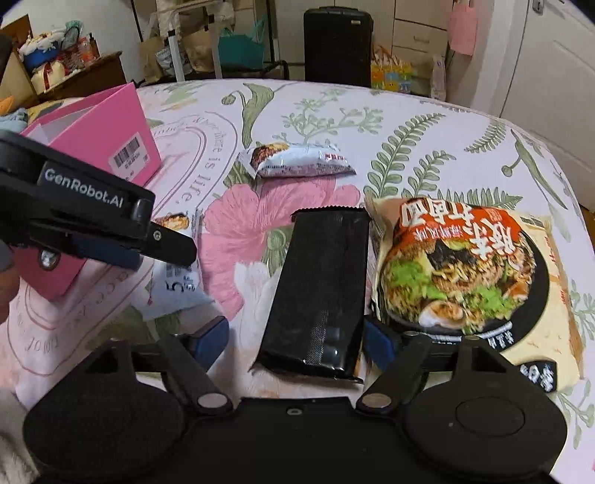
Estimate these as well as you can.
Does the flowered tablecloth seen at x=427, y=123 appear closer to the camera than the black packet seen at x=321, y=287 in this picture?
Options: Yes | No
No
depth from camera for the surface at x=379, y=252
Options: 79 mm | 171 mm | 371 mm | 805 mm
171 mm
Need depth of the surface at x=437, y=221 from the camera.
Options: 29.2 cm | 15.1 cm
15.1 cm
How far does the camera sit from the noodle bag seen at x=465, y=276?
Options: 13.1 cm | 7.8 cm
13.1 cm
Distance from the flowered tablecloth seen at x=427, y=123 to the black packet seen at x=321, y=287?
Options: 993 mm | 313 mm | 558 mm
313 mm
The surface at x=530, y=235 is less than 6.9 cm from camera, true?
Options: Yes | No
No
